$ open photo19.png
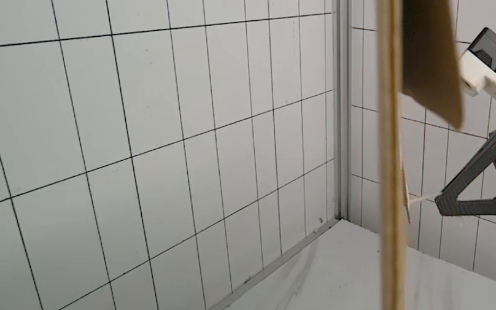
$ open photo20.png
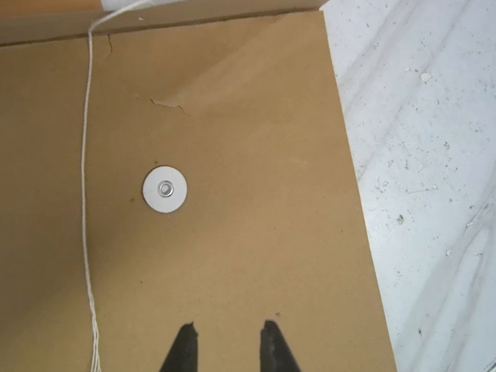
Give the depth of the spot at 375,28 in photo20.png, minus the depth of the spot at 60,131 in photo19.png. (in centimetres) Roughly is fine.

-36 cm

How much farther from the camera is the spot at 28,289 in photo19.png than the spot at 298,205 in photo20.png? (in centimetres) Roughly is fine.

41 cm

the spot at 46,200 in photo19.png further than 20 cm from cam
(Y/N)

Y

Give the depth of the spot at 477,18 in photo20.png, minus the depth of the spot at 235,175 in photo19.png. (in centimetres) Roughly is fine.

-53 cm

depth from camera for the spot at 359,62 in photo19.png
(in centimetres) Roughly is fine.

87 cm

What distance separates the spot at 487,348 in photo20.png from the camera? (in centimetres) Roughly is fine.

26 cm

